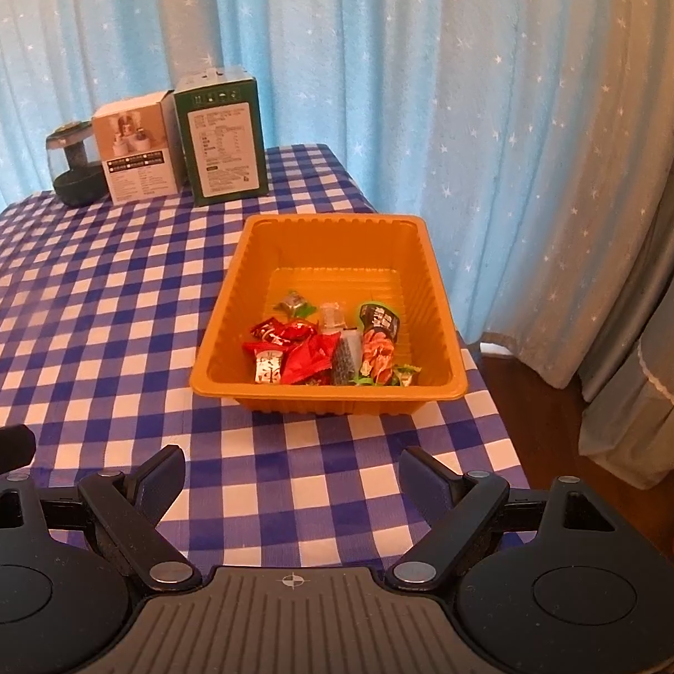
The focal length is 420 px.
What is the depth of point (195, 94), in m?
0.515
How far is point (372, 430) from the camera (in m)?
0.348
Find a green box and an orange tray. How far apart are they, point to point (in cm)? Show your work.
Green box: pixel (217, 102), depth ~ 53.0 cm
Orange tray: pixel (350, 260), depth ~ 49.8 cm
Difference in the image plane ~ 31.5 cm
Depth difference = 53.0 - 49.8 = 3.2 cm
Distance = sqrt(difference in the image plane**2 + depth difference**2) = sqrt(31.5**2 + 3.2**2) = 31.7 cm
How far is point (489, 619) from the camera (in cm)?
4.3
